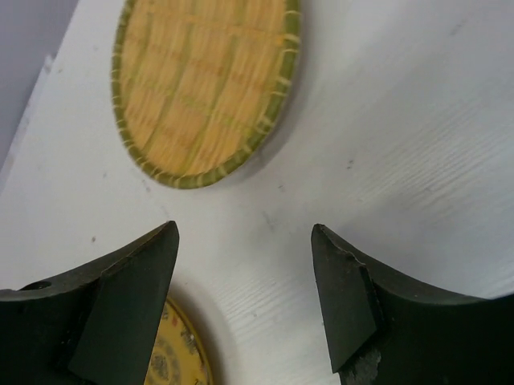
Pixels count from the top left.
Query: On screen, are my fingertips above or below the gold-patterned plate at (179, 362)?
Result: In the picture, the fingertips are above the gold-patterned plate at (179, 362).
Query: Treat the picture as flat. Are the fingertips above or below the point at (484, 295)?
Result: The fingertips appear above the point at (484, 295) in the picture.
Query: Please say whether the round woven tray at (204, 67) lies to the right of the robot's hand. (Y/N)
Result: N
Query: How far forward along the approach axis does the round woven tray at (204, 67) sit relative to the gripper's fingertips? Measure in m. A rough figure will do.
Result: Something like 0.13 metres.
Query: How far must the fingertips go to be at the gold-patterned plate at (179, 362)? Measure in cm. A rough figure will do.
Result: Close to 17 centimetres.
